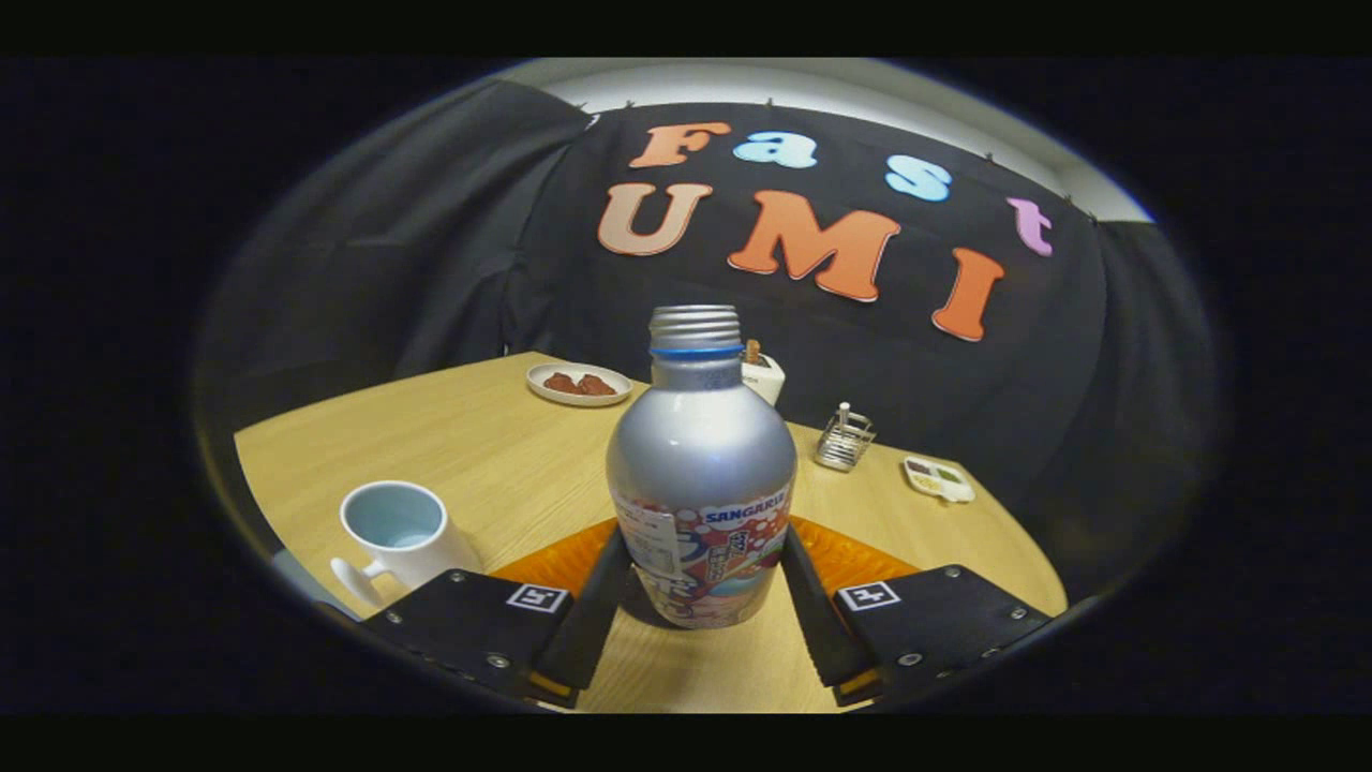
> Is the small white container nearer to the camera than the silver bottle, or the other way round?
silver bottle
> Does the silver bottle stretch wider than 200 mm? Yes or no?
No.
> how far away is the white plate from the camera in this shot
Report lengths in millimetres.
706
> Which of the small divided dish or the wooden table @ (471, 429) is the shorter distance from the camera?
wooden table
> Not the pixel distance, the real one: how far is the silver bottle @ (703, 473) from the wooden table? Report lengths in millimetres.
454
